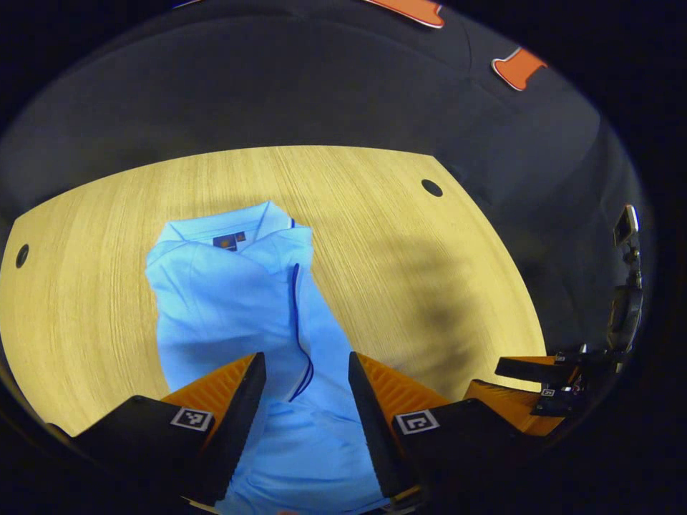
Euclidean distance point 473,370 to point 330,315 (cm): 24.2
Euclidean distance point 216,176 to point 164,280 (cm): 21.1
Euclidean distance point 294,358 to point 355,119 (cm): 43.7
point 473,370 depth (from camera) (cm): 25.9
